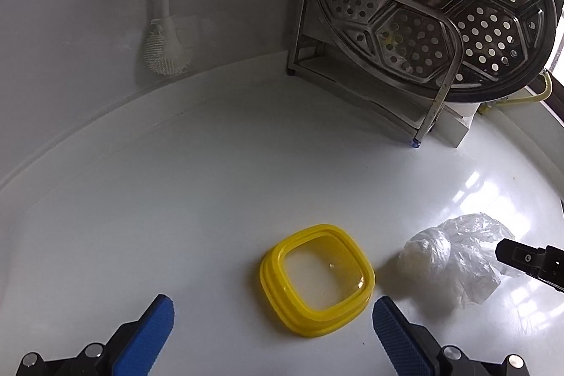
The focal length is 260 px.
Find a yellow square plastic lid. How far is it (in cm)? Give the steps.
Position in the image: (317, 277)
Endpoints: (273, 309), (361, 250)
Apparent size = √((361 − 273)² + (309 − 250)²) = 106 px
Real size ≈ 6.9 cm
Distance from the camera = focal length × real size / apparent size = 260 × 6.9 / 106 = 16.9 cm
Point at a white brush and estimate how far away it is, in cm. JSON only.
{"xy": [164, 55], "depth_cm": 19.2}
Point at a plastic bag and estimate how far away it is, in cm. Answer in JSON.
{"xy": [453, 255], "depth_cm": 15.2}
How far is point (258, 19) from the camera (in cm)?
24.5
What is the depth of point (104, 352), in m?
0.07
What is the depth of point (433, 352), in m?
0.07
